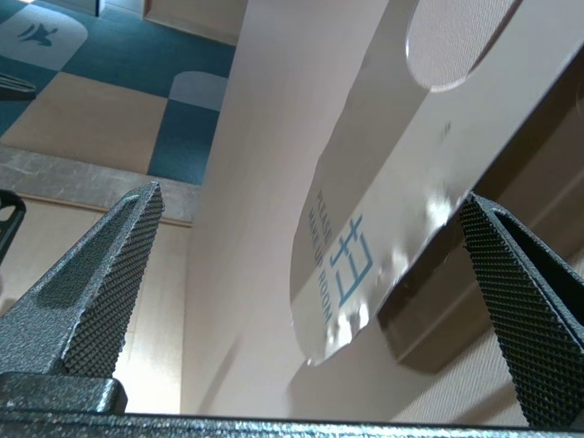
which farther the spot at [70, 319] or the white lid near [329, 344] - White lid not found.
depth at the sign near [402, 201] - 0.11 metres.
